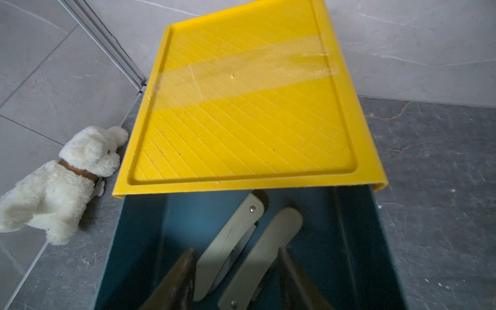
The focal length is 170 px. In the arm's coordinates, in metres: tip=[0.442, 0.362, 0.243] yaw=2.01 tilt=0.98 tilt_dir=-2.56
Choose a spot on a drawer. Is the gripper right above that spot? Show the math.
Drawer: at (362, 241)
Where the gripper would land: (255, 256)
Offset right in the picture ≈ 0.078 m
Offset up in the picture ≈ 0.008 m
Picture right, in the arm's axes = (cos(yaw), sin(yaw)) = (cos(2.01), sin(2.01)) = (-0.425, 0.905)
Picture up, in the arm's axes = (-sin(yaw), cos(yaw)) = (-0.905, -0.425)
Move = offset right × picture right + offset up × picture up = 0.078 × (-0.425, 0.905) + 0.008 × (-0.905, -0.425) = (-0.040, 0.067) m
New position = tip + move = (0.442, 0.362) + (-0.040, 0.067) = (0.402, 0.429) m
Length of the move = √((-0.040)² + 0.067²) = 0.078 m
Lined up (within 0.02 m)? 0.078 ≥ 0.02, so no
